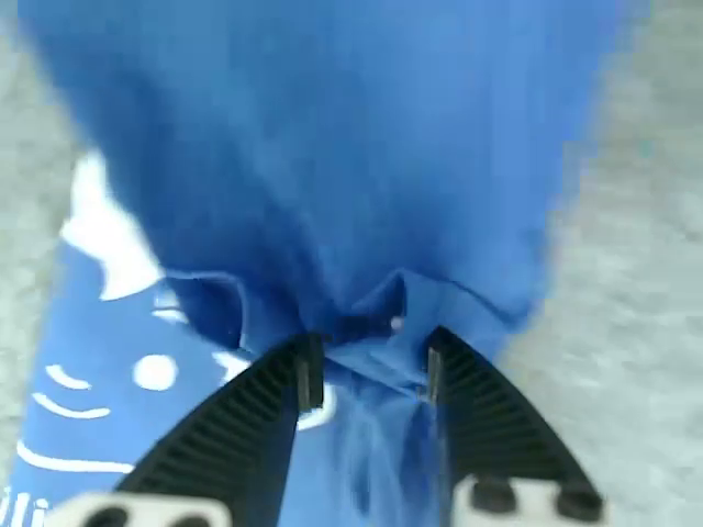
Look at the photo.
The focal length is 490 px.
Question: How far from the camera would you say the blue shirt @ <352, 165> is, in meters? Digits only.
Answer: 0.129

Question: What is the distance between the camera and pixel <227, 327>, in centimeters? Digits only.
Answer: 14.3

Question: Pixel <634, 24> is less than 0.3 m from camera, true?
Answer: yes

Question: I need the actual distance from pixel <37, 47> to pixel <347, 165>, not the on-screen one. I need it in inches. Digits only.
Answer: 3.2

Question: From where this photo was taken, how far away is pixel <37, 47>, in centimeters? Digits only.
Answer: 12.3

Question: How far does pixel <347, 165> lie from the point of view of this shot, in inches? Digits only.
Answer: 5.1

